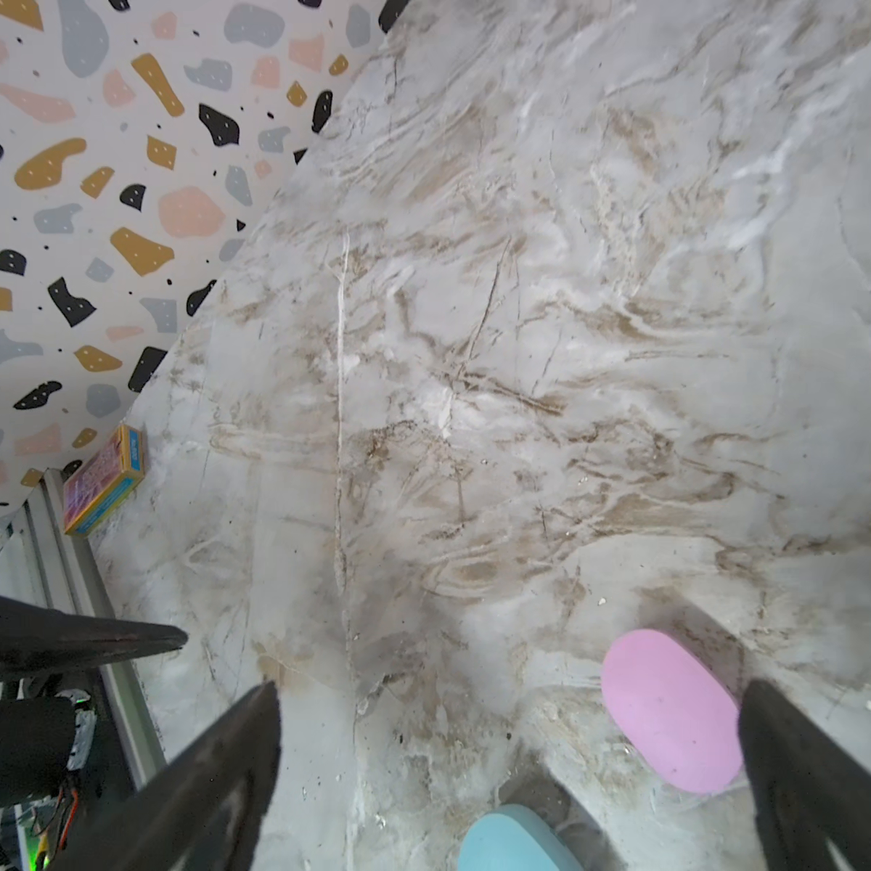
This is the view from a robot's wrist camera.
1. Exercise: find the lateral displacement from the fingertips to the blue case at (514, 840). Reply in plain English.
For the blue case at (514, 840): 0.4cm right.
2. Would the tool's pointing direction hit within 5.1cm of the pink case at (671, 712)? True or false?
False.
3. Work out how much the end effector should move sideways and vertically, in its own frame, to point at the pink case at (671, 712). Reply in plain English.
It's 6.7cm right and 9.4cm down.
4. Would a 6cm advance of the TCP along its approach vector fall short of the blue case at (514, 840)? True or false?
False.
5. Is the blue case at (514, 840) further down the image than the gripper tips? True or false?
True.
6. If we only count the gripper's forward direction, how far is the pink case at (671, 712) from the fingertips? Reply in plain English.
The pink case at (671, 712) is 6.4cm ahead.
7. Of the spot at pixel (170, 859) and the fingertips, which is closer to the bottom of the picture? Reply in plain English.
The spot at pixel (170, 859) is closer to the bottom edge than the fingertips.
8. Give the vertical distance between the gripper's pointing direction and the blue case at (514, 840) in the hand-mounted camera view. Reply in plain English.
Estimate: 14.5cm down.
